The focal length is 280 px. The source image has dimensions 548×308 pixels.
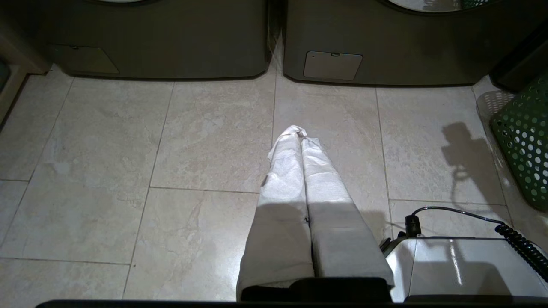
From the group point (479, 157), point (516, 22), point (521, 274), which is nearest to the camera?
point (521, 274)

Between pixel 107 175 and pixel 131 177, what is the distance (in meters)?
0.073

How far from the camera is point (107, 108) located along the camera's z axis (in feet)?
2.942

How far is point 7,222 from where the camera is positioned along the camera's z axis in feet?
2.468

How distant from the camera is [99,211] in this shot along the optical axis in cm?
76.7

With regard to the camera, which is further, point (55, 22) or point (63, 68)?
point (63, 68)

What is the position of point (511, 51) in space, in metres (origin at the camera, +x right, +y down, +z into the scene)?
(0.746, -0.324, 0.870)

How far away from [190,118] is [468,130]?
2.909 feet

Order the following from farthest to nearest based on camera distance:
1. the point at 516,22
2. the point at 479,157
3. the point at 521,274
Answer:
1. the point at 479,157
2. the point at 516,22
3. the point at 521,274

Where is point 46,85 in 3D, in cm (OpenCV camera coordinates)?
(-77.0, -23.3, 92.5)

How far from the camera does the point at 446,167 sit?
2.714 feet

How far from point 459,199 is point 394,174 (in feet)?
0.622

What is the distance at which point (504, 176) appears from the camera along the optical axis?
0.813 meters

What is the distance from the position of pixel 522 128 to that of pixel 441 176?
241 millimetres

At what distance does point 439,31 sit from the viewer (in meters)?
0.726

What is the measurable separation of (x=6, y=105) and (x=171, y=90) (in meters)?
0.500

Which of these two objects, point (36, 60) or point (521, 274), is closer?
point (521, 274)

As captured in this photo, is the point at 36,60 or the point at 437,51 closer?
the point at 437,51

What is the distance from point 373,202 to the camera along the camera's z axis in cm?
78.2

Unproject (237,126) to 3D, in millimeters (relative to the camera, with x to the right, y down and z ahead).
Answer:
(-119, -89, 879)

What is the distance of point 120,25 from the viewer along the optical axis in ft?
2.363

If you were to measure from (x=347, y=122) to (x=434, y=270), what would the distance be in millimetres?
515

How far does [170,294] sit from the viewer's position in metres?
0.687
